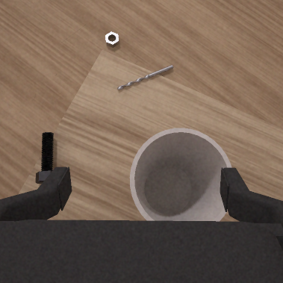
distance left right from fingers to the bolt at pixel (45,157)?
9.0 cm left
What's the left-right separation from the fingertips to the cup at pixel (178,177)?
2.3 cm right
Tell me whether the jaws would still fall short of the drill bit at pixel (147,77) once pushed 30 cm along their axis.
No
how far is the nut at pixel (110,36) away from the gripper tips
About 19.7 cm
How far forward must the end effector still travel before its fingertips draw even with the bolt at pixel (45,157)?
About 9.4 cm
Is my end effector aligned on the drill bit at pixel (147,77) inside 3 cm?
Yes
